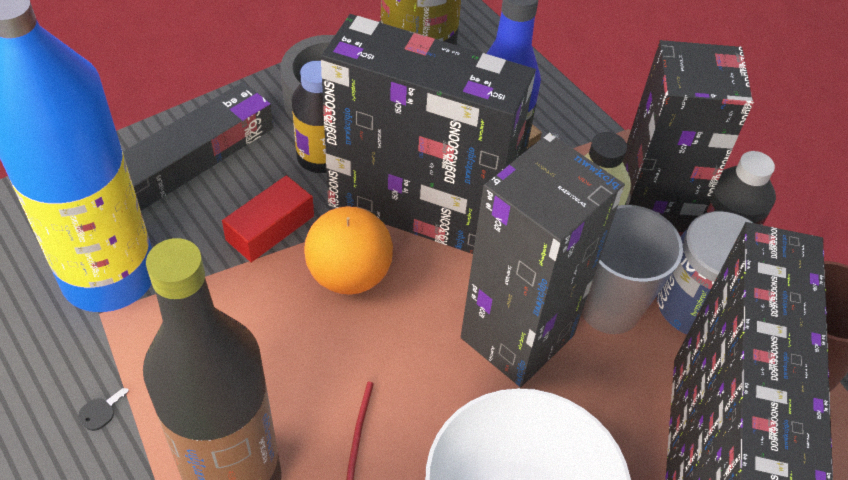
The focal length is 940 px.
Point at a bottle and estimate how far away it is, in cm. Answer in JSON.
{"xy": [206, 376], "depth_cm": 58.0}
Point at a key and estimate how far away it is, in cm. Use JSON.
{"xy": [99, 411], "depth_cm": 79.0}
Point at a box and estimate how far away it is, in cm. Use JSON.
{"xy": [536, 255], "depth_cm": 68.7}
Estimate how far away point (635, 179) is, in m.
0.865
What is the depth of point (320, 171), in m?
0.963
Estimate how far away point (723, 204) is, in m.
0.855
